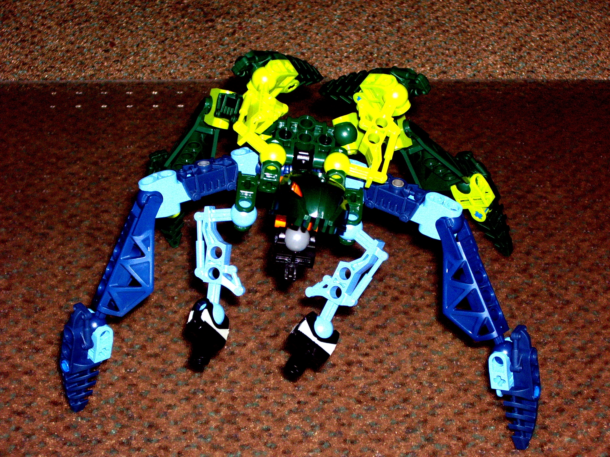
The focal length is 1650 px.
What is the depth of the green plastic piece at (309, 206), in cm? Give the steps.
Opposite edges: (273, 204), (346, 203)
Actual size ≈ 2.8 cm
Size in pixels = sqrt((346 - 273)^2 + (204 - 203)^2) = 73 px
Depth = focal length * actual size / size in pixels = 1650 * 2.8 / 73 = 63.3 cm
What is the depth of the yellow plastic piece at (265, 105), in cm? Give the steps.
Opposite edges: (279, 59), (261, 161)
Actual size ≈ 4.1 cm
Size in pixels = sqrt((279 - 261)^2 + (161 - 59)^2) = 104 px
Depth = focal length * actual size / size in pixels = 1650 * 4.1 / 104 = 65.0 cm
